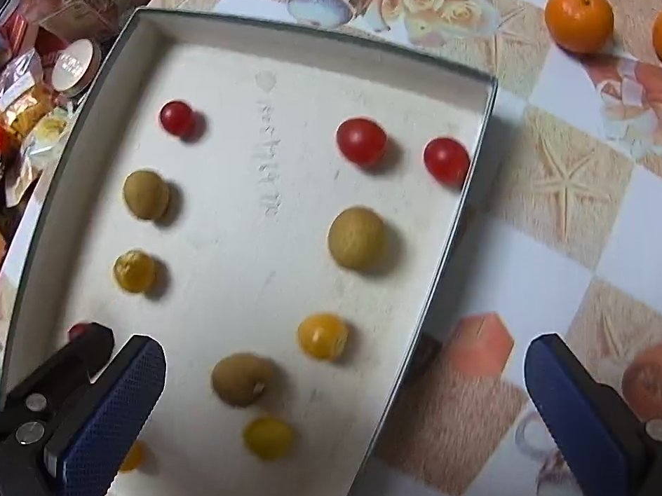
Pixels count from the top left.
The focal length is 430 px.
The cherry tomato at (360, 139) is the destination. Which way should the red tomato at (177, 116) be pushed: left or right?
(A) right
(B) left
(A)

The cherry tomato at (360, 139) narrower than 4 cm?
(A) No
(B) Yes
(B)

